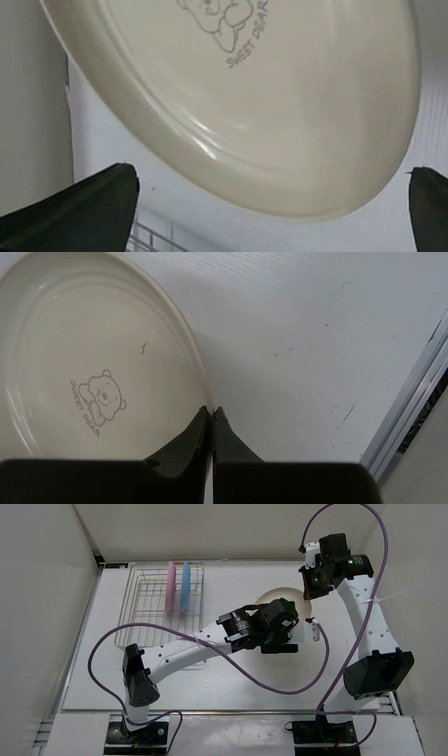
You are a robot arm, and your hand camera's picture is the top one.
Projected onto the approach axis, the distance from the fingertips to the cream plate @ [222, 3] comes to 8.6 cm.
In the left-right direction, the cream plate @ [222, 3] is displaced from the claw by 2.3 cm to the left.
